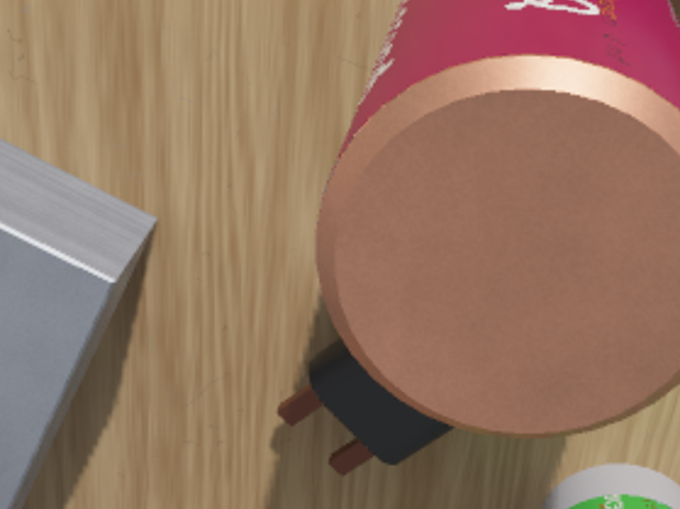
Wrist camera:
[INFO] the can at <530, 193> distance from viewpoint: 198 mm
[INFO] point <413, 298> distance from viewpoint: 210 mm
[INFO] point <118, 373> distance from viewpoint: 362 mm
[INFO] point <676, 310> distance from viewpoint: 203 mm
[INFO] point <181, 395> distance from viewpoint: 362 mm
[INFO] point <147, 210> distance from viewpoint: 336 mm
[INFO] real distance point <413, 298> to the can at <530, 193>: 28 mm
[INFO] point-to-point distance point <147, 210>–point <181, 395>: 60 mm
